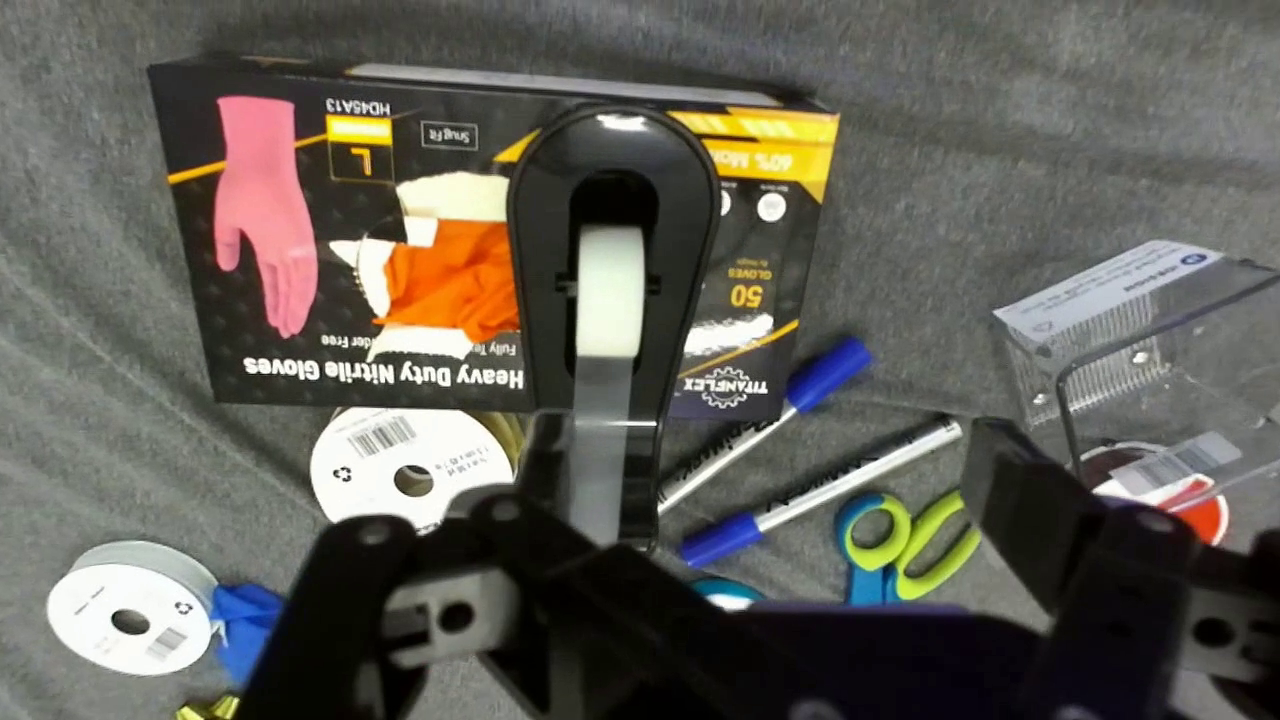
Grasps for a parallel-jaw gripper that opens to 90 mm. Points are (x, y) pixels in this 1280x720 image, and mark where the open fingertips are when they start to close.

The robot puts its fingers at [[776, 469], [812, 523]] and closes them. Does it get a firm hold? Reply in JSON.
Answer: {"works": true}

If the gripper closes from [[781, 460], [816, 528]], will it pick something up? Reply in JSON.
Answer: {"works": true}

